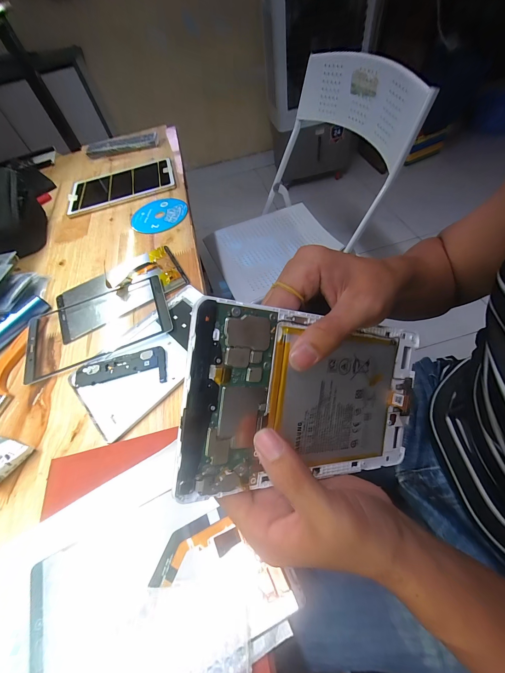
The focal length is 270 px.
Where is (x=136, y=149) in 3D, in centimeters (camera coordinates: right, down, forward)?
(-29.7, -47.9, 68.4)

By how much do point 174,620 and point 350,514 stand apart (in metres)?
0.163

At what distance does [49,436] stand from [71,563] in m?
0.143

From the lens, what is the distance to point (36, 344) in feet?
1.240

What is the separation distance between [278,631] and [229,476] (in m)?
0.131

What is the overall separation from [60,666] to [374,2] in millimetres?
1787

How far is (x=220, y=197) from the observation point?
1.490m

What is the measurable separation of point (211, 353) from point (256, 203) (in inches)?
64.78

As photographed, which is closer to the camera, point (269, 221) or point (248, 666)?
point (248, 666)

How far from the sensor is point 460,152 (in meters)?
1.530

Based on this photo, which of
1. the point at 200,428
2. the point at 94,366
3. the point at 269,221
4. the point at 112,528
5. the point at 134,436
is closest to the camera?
the point at 200,428

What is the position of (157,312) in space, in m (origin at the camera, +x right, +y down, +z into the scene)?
(-0.138, -0.034, 0.387)

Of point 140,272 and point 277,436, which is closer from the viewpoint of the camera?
point 277,436

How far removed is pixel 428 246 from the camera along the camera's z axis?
328 mm

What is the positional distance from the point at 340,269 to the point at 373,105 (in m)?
0.642

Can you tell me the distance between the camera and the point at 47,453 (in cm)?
29.9

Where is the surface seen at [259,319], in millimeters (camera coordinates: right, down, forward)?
(4, -11, 167)

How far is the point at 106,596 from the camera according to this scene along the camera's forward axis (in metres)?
0.206

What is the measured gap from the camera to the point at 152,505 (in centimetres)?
24.2

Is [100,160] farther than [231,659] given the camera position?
Yes

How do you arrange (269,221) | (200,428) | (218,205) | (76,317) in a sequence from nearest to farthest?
(200,428) < (76,317) < (269,221) < (218,205)

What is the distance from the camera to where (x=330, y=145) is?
1.396 meters

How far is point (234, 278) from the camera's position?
785 mm
